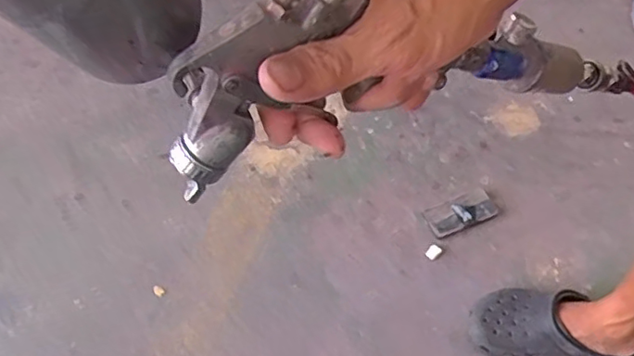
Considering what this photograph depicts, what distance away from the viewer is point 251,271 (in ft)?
3.564

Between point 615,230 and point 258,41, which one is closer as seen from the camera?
point 258,41

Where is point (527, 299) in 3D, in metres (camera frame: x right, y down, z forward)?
(0.339, 0.195, 0.966)

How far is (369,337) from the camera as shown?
3.262ft

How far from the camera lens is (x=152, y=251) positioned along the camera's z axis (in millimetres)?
1120

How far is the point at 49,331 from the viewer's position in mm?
1059

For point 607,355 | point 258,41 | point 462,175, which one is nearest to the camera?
point 258,41

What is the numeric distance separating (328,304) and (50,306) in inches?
19.64

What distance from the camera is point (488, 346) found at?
0.934 m

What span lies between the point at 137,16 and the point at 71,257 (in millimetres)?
984

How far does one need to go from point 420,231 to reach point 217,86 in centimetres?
85.5

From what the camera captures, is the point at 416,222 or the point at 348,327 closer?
the point at 348,327

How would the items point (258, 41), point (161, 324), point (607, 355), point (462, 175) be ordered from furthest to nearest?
point (462, 175) > point (161, 324) > point (607, 355) > point (258, 41)

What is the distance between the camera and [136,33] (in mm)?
266

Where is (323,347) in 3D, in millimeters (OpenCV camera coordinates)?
(10, 274, 982)

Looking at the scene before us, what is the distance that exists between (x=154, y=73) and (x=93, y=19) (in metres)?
0.048

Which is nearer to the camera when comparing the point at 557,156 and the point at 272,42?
the point at 272,42

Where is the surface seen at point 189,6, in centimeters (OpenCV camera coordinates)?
(-6.0, -8.2, 28.3)

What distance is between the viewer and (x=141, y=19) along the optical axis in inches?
10.30

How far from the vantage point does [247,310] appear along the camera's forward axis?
3.415ft

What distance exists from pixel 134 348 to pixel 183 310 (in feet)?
0.321

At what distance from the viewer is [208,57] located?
0.869 feet

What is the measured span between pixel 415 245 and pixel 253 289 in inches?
11.76
